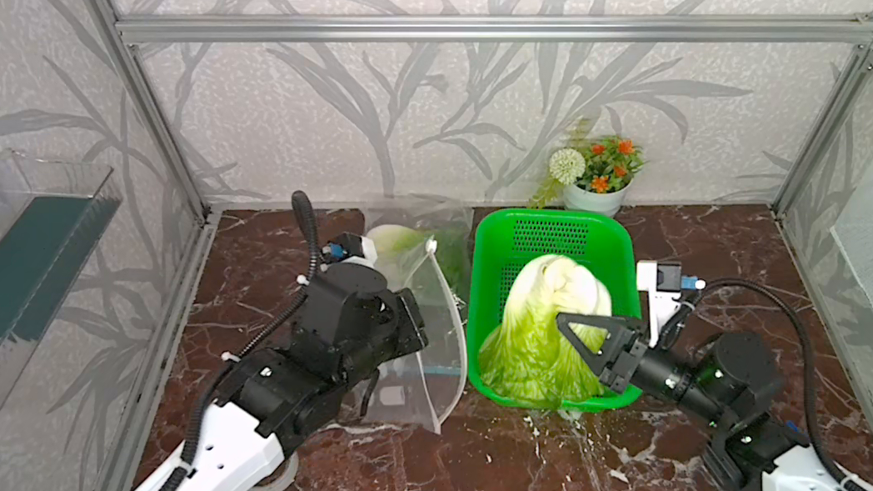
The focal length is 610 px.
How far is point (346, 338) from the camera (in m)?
0.554
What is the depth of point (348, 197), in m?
1.263
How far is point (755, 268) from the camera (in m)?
1.139
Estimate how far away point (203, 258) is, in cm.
117.4
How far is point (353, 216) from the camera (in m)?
1.217
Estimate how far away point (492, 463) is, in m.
0.900
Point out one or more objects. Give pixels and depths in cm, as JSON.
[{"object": "potted flower plant", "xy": [595, 177], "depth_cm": 110.2}]
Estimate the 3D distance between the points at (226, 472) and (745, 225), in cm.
106.9
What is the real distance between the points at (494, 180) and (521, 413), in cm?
48.9
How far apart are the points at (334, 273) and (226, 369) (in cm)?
12.5
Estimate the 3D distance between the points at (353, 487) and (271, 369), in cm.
42.7
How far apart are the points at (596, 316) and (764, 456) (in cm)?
21.5
